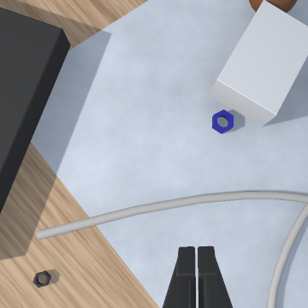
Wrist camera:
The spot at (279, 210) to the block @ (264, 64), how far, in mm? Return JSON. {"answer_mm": 115}
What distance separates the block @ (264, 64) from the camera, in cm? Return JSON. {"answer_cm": 24.4}
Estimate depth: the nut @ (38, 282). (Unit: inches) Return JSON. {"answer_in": 9.9}
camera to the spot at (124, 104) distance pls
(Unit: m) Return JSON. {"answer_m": 0.275}
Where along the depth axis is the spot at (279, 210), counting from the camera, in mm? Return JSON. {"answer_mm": 261}
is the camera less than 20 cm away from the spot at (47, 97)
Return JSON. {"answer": false}
